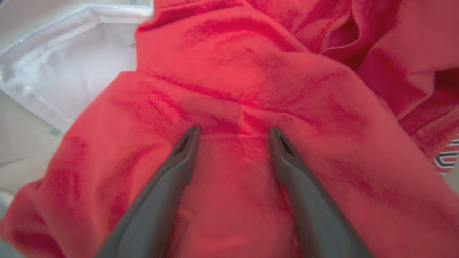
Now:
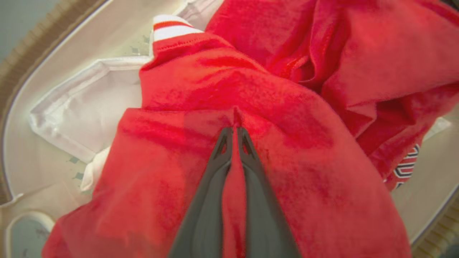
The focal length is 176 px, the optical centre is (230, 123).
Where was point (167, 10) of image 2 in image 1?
out of view
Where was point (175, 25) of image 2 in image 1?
out of view
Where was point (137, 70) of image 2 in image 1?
[133, 26]
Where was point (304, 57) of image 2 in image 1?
[344, 17]
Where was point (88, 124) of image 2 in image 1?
[71, 86]
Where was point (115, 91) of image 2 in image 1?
[106, 49]
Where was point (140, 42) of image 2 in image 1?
out of view
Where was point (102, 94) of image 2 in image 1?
[89, 51]
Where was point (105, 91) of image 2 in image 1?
[94, 47]
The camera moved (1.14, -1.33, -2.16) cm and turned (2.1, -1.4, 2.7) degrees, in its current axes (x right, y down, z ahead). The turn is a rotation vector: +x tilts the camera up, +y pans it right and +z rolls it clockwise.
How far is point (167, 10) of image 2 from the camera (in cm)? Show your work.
In image 1: out of view, so can't triangulate
Estimated depth ≈ 12.0 cm
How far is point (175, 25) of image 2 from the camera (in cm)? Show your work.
In image 1: out of view, so can't triangulate
Estimated depth ≈ 11.6 cm
